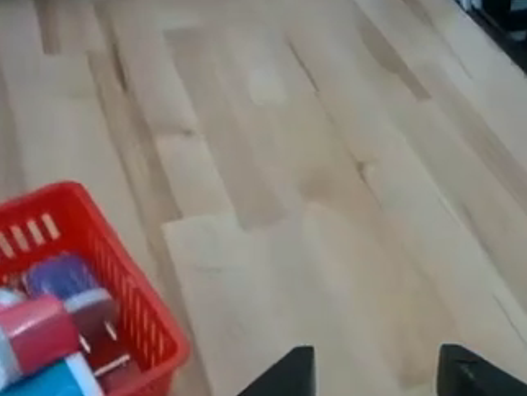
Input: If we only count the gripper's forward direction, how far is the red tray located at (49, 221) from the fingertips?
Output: ~147 mm
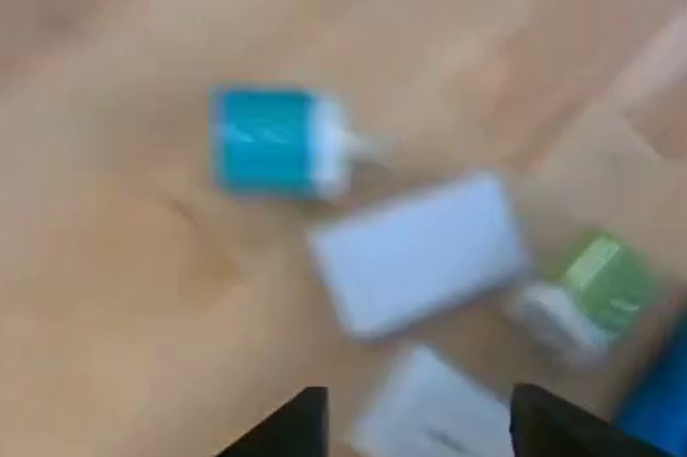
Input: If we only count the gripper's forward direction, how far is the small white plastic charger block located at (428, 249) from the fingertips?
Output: ~82 mm
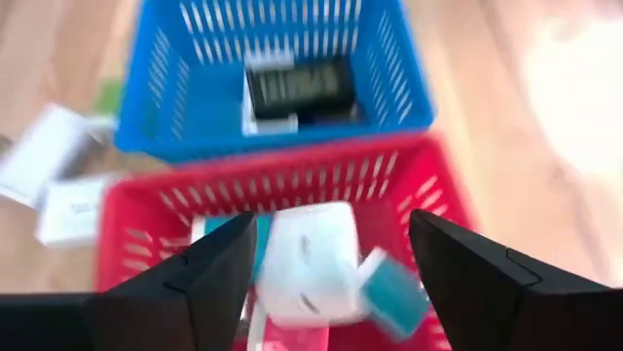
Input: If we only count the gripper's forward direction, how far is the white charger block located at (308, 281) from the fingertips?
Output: ~11 mm
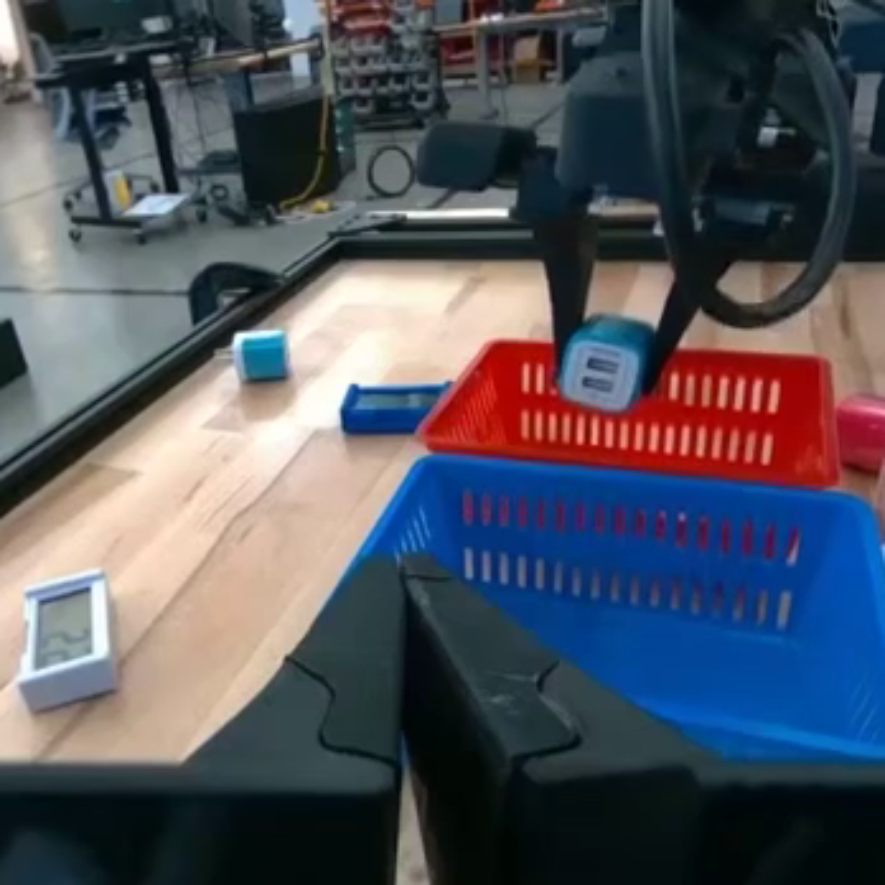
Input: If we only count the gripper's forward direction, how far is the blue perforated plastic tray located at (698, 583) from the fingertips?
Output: ~166 mm
